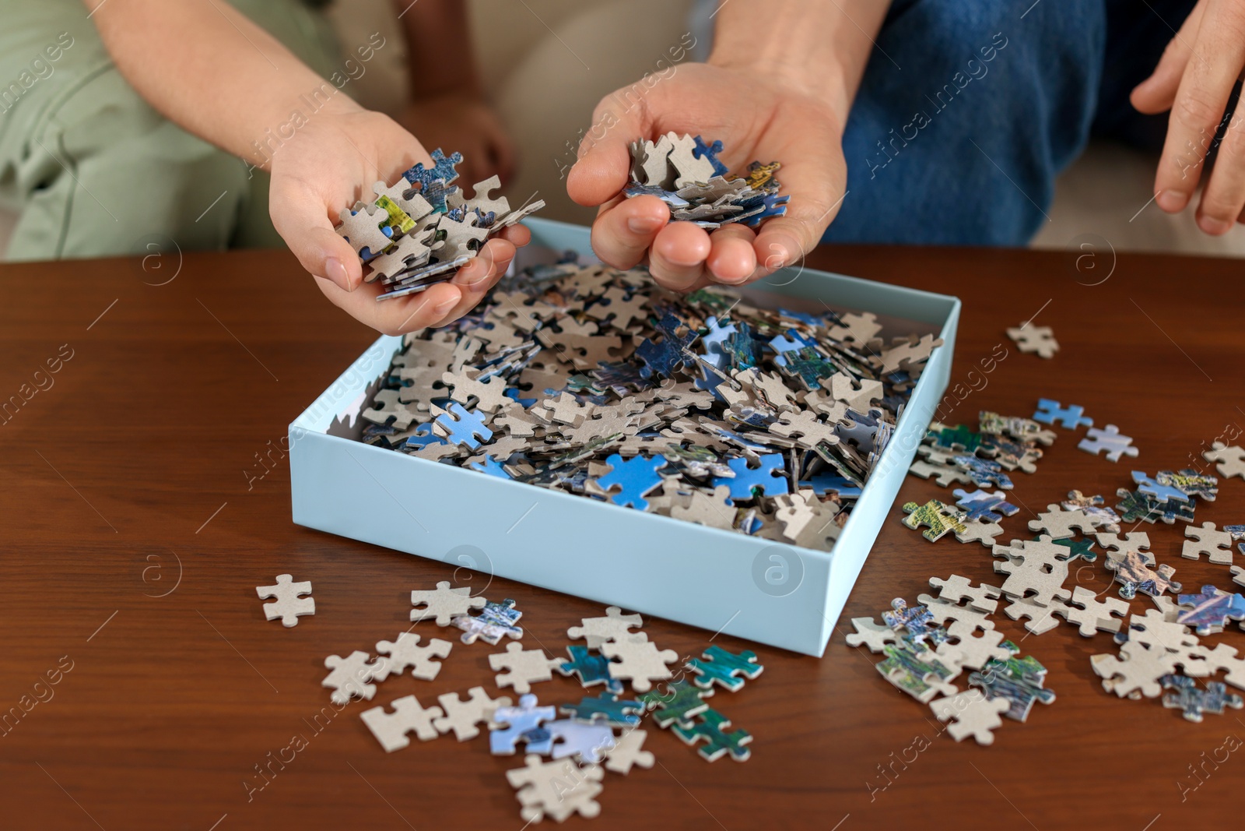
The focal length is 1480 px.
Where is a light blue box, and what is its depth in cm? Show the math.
Position in the image: (604, 529)
Edges: (296, 508), (898, 488)
Size in the image = √((898 − 296)² + (508 − 488)²) = 602 px
Real size ≈ 24.1 cm
Distance from the camera = focal length × real size / size in the image = 1480 × 24.1 / 602 = 59.2 cm
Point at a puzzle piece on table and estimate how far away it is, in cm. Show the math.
Position in the image: (401, 723)
Edges: (364, 723), (442, 714)
Size in the image = √((442 − 364)² + (723 − 714)²) = 79 px
Real size ≈ 2.9 cm
Distance from the camera = focal length × real size / size in the image = 1480 × 2.9 / 79 = 54.3 cm
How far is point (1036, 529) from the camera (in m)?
0.639
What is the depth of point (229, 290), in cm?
81.6
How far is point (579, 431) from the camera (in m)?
0.629
